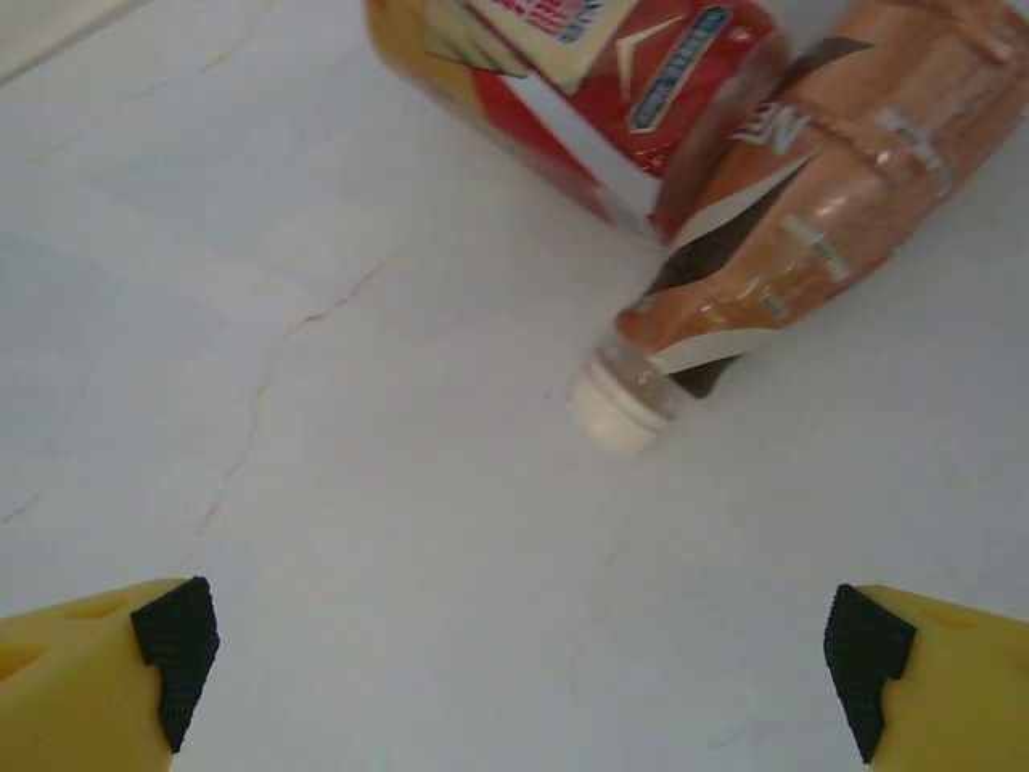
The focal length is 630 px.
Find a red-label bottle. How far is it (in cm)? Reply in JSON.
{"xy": [820, 200], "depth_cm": 15.7}
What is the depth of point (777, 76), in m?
0.170
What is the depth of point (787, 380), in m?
0.202
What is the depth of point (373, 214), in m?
0.277
